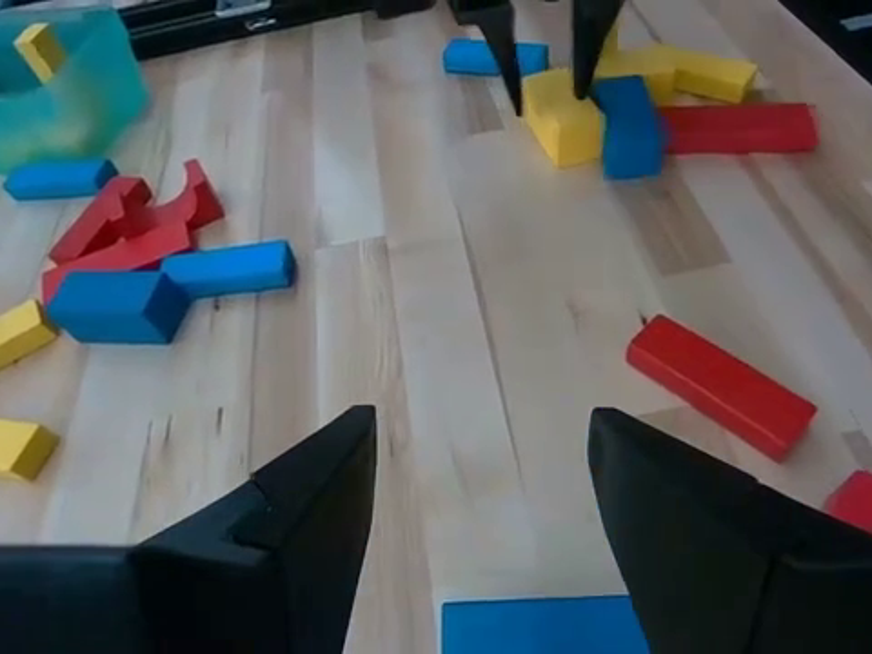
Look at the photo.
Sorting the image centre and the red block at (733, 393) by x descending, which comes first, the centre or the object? the object
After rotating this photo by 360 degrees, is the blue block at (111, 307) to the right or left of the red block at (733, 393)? left
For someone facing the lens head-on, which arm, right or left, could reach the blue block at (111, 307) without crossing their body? right
